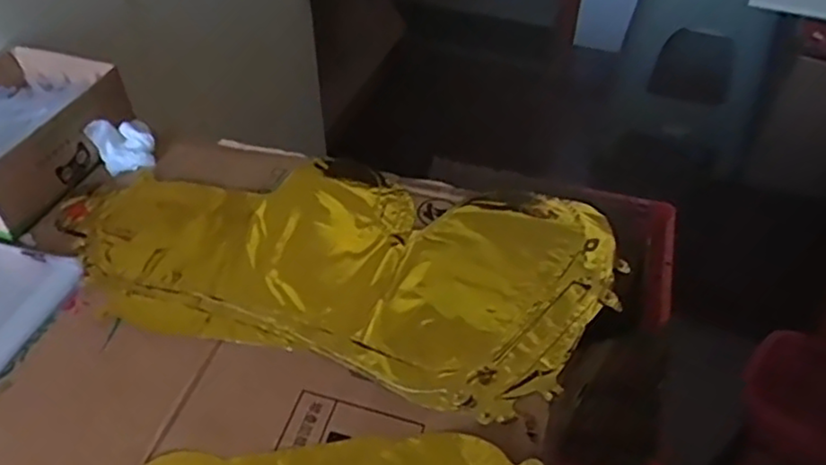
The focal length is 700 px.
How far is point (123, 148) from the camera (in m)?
0.64
